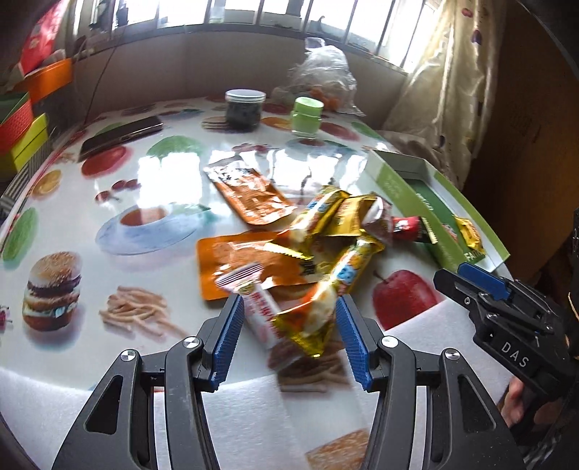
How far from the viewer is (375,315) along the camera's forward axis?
0.167 meters

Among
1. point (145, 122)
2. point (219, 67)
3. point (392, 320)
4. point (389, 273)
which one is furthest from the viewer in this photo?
point (219, 67)

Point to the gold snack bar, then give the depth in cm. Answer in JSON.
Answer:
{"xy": [318, 311], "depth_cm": 13.5}

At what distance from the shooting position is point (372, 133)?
0.466 m

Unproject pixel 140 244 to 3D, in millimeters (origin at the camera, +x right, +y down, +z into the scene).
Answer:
(-129, 2, 165)

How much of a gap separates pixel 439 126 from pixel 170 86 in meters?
0.823

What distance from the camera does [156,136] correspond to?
289 millimetres

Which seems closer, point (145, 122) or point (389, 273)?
point (389, 273)

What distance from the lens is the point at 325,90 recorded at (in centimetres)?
45.4

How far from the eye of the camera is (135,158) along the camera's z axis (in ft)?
0.795

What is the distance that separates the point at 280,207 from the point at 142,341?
171 millimetres

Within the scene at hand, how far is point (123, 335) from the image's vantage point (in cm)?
11.6

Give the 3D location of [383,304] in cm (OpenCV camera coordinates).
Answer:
(8.3, 5.4, 17.5)

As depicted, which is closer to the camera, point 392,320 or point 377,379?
point 377,379

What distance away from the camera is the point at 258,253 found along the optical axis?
0.174 metres

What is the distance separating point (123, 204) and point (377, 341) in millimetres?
253

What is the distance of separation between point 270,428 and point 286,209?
187 mm

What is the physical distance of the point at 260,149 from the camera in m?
0.301
